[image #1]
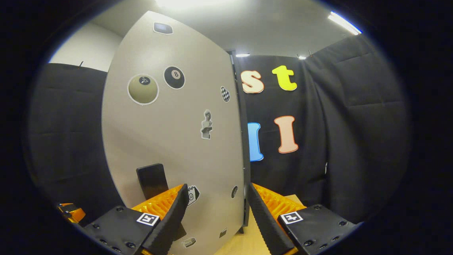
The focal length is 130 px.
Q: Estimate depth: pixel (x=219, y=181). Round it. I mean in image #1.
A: 11 inches
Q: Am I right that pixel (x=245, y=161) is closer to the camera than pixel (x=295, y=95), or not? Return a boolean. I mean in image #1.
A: true
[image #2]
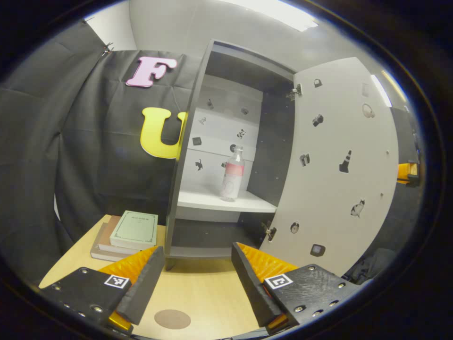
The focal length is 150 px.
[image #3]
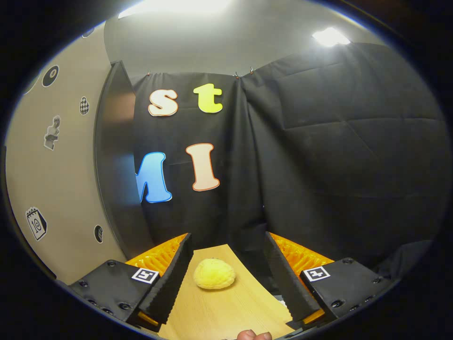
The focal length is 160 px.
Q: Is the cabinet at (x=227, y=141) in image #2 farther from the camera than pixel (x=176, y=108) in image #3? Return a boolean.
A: false
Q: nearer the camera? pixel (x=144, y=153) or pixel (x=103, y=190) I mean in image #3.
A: pixel (x=103, y=190)
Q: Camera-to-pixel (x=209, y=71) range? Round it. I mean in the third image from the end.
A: 11 inches
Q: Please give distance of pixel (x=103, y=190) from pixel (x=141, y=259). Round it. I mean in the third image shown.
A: 11 inches
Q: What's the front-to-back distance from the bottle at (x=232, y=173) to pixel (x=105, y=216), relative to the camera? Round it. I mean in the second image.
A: 6 inches
